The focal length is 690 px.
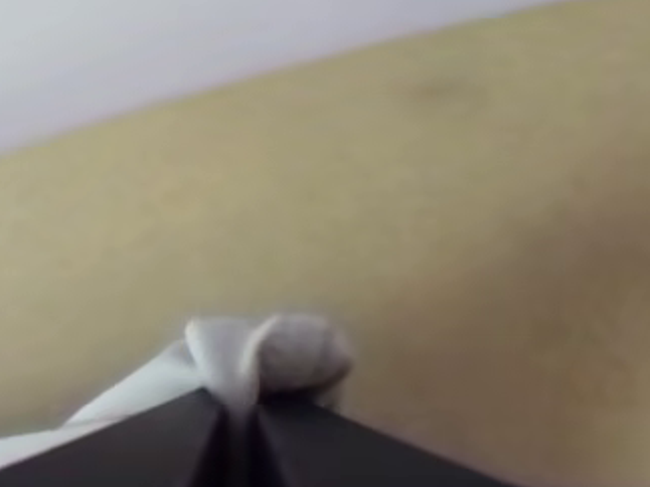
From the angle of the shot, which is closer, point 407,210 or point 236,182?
point 407,210

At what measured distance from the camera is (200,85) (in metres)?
0.334

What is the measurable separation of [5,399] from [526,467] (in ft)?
0.580

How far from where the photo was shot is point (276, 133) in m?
0.269

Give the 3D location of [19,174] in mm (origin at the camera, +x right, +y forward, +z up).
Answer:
(-146, 307, 33)

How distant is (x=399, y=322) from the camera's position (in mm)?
204

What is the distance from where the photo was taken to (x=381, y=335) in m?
0.202

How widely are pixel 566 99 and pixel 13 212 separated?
0.778 feet

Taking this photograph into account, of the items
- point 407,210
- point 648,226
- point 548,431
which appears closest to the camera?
point 548,431

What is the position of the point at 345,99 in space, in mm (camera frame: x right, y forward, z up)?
(8, 269, 56)

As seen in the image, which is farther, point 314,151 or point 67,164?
point 67,164

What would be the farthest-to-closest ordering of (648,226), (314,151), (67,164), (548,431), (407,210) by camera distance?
(67,164) → (314,151) → (407,210) → (648,226) → (548,431)

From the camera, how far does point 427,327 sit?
7.87 inches

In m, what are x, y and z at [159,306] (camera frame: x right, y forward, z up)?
(-0.056, 0.233, -0.022)

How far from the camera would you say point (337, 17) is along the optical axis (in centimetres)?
31.0

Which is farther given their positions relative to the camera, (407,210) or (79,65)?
(79,65)

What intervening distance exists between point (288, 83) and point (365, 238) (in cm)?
9.3

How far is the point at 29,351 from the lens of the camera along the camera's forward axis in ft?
0.779

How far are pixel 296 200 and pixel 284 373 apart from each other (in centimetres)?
14.4

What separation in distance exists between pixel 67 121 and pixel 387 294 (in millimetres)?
219

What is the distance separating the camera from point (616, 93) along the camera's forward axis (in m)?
0.230

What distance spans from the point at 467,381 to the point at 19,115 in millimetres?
275

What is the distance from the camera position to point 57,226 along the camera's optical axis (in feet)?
0.901
